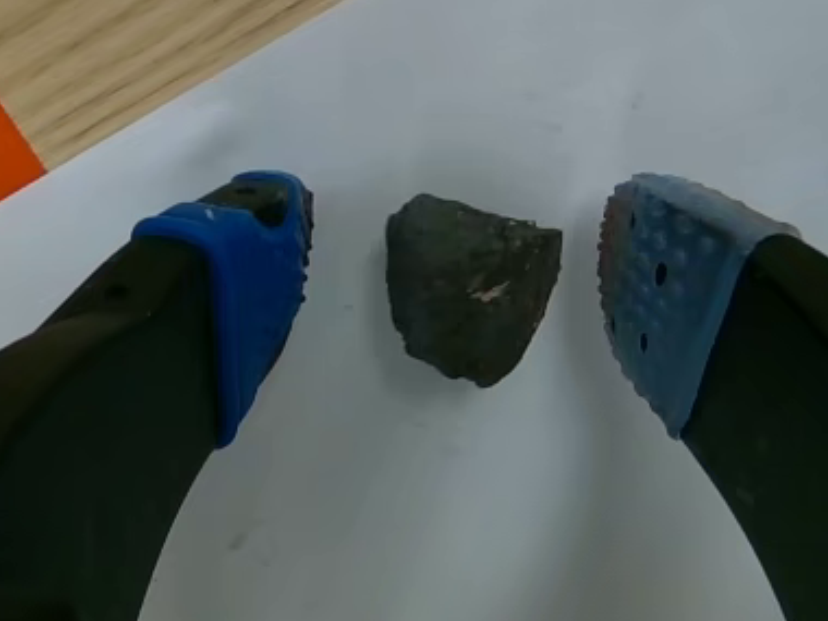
Question: Would the dark rock seen at (471, 275) make it through a 4 cm-wide passage? Answer in JSON.
Answer: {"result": true}

Question: camera to the white paper sheet seen at (408, 537) distance pls
Give it in cm. Answer in JSON.
Answer: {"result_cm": 14}

Question: What depth would a depth sensor at the camera report for the dark rock seen at (471, 275) in cm? Answer in JSON.
Answer: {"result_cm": 11}

